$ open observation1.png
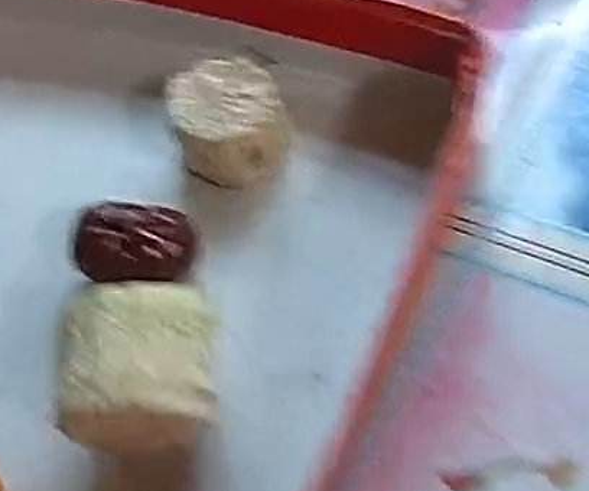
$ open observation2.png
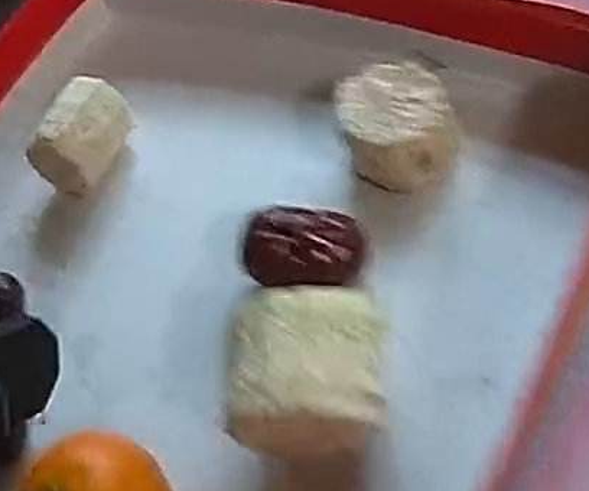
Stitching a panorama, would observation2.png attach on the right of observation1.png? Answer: No
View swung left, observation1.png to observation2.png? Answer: Yes
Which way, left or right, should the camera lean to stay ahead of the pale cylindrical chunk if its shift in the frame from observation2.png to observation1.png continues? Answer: Left
